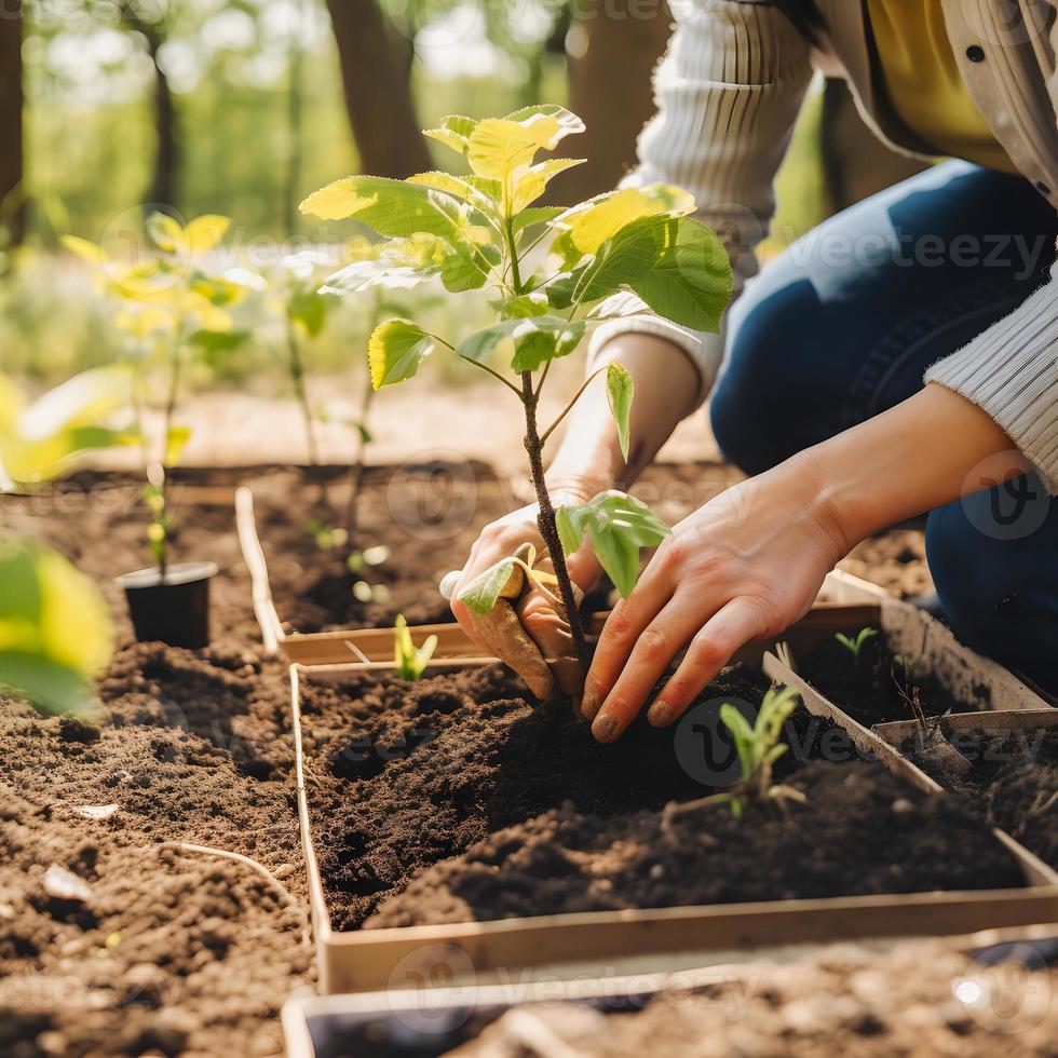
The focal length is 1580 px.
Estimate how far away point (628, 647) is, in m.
1.147
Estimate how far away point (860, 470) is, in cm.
117.6
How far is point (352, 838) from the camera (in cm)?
114.4
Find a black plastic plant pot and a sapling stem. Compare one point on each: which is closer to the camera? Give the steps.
Black plastic plant pot: pixel (171, 604), depth ~ 154.9 cm
Sapling stem: pixel (550, 520), depth ~ 113.2 cm
Comparison: 113.2 < 154.9
Answer: sapling stem
